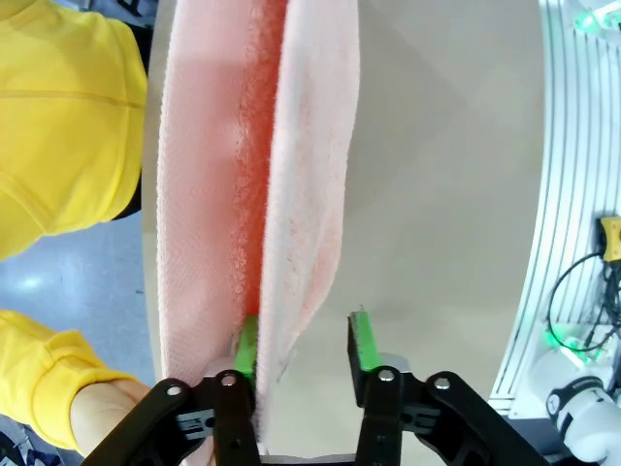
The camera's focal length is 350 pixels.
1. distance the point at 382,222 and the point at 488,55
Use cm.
28 cm or so.
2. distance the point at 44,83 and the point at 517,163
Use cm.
62 cm or so.
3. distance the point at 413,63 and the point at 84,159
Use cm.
47 cm or so.
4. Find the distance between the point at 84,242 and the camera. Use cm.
The camera is 161 cm from the point at 84,242.
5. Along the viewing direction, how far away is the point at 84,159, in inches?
Approximately 16 in.
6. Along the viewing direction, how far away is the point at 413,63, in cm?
42 cm, roughly.
